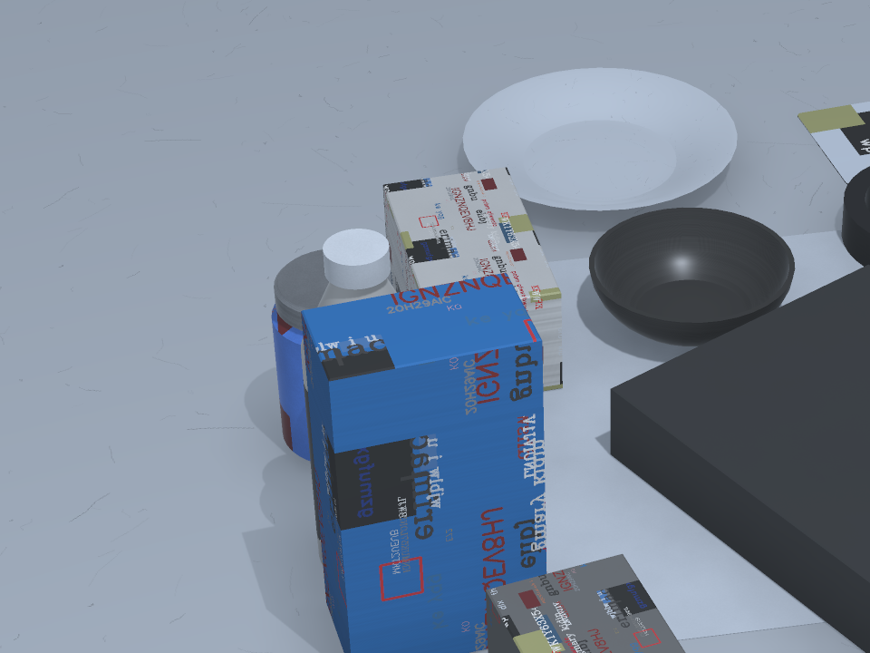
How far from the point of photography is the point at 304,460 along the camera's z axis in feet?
4.262

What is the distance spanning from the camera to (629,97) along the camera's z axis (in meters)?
1.560

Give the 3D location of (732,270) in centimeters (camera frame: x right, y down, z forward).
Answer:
(16.6, -3.1, 140.5)

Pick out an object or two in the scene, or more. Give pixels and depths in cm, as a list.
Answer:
- bowl [690,273]: 141.1 cm
- plate [602,138]: 153.7 cm

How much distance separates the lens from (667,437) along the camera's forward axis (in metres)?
1.238

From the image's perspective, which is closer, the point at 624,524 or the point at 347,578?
the point at 347,578

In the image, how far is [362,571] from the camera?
1129mm

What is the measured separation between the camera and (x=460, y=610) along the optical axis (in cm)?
115.8

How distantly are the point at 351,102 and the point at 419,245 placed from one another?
0.891 ft

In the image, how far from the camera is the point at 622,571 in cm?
110.5

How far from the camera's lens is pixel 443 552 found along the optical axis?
3.726ft

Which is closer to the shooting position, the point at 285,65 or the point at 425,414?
the point at 425,414

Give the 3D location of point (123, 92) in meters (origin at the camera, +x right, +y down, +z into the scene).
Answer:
(-0.199, -0.149, 1.614)

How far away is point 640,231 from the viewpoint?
4.622 feet

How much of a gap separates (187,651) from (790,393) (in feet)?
1.067

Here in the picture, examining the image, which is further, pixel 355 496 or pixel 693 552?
pixel 693 552

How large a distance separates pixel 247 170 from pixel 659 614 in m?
0.543

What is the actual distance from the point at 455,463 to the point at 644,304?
0.312 meters
